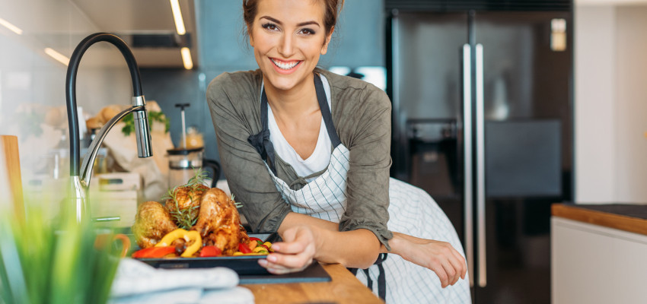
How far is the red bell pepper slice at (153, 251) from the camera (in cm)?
79.1
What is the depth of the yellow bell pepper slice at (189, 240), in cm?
81.4
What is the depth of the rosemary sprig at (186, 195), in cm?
87.9
